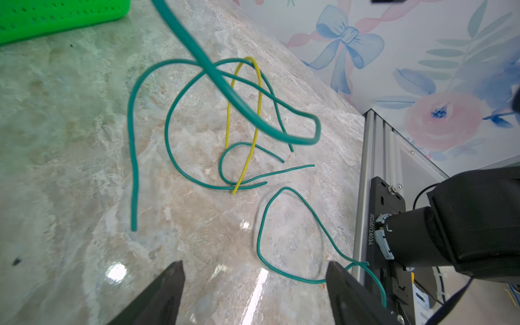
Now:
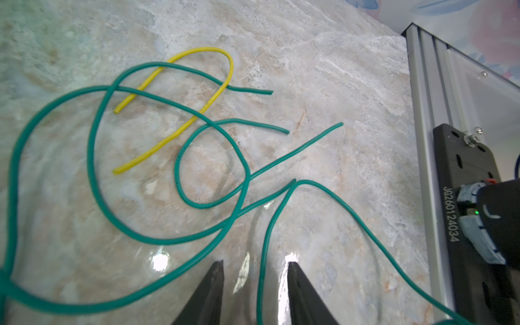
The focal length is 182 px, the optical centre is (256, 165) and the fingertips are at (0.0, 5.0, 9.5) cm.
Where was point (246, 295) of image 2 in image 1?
[251, 238]
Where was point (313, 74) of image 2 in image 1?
[302, 128]
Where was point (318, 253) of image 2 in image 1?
[290, 229]
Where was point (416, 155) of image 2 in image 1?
[357, 191]
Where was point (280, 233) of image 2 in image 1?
[272, 213]
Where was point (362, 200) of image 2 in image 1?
[320, 208]
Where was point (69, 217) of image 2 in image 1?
[168, 175]
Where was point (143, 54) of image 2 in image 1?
[208, 97]
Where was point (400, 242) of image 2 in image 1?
[338, 237]
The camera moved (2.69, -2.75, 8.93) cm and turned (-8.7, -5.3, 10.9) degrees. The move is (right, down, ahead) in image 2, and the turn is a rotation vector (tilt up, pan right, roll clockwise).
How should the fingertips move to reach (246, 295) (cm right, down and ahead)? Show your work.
Same point in image 1: (251, 238)
Lens distortion: small
Without the rotation = (251, 238) rotated by (8.7, 5.3, -10.9) degrees = (278, 206)
Disparity in y = 206 − 295 = -89 px
Pixels from centre = 206 − 165 = 41 px
Depth = (focal length × move down − pixels from centre × move ahead) / disparity = (182 × (-2.75) − 41 × 8.93) / (-89) = (-500.5 − 366.13) / (-89) = -866.63 / (-89) = 9.7 cm
Right of the camera ≈ -0.5 cm
Down from the camera ≈ 6.5 cm
From the fingertips = (right, down, depth) − fingertips = (-0.5, 6.5, 9.7) − (0.0, 5.0, 9.5) = (-0.5, 1.5, 0.2) cm
Between the fingers? maybe
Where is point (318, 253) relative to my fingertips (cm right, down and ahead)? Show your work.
Same point in image 1: (290, 229)
Lens distortion: small
Without the rotation = (290, 229) rotated by (8.7, 5.3, -10.9) degrees = (315, 192)
Disparity in y = 192 − 253 = -61 px
Pixels from centre = 192 − 165 = 27 px
Depth = (focal length × move down − pixels from centre × move ahead) / disparity = (182 × (-2.75) − 27 × 8.93) / (-61) = (-500.5 − 241.11) / (-61) = -741.61 / (-61) = 12.2 cm
Right of the camera ≈ 4.1 cm
Down from the camera ≈ 5.5 cm
From the fingertips = (right, down, depth) − fingertips = (4.1, 5.5, 12.2) − (0.0, 5.0, 9.5) = (4.1, 0.5, 2.7) cm
Between the fingers? no
